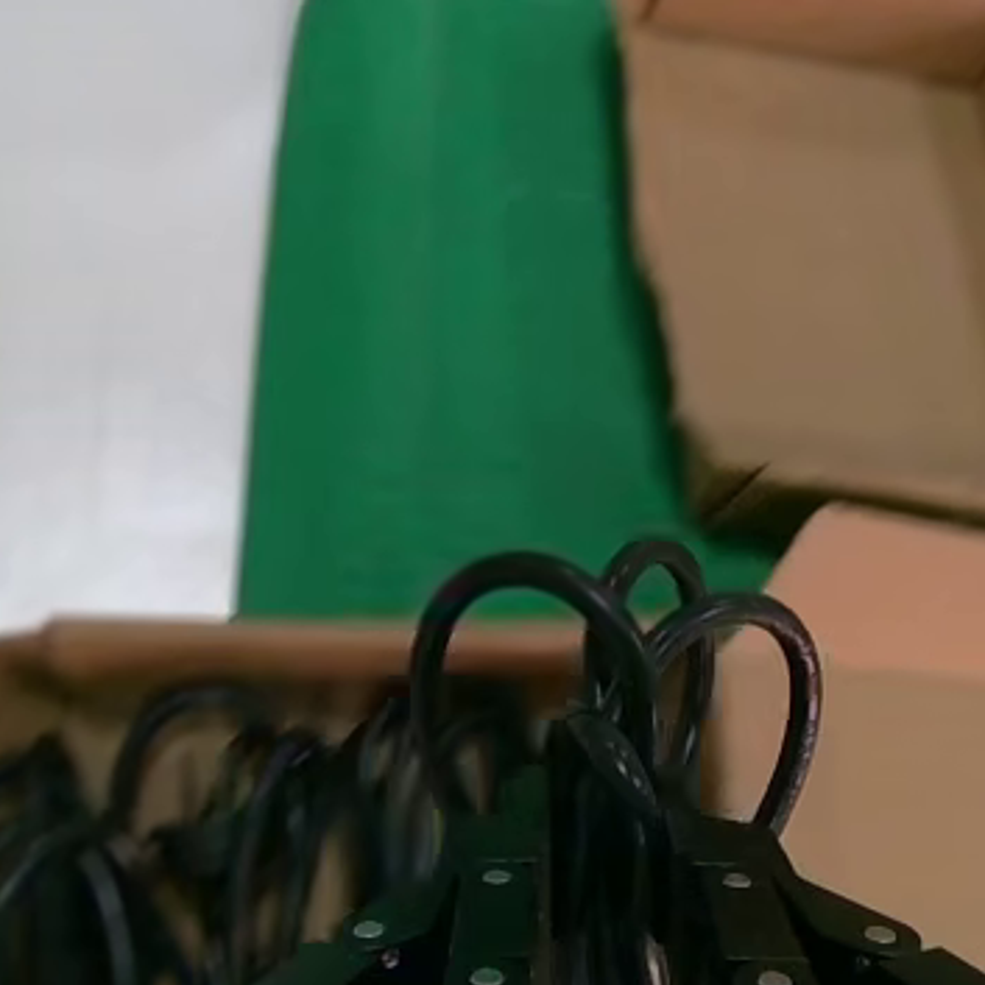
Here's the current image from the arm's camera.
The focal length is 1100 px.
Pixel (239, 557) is 0 cm above the table.
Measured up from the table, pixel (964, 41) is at 3 cm.
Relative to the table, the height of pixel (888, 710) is 4 cm.
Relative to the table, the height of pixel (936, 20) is 4 cm.
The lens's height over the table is 35 cm.
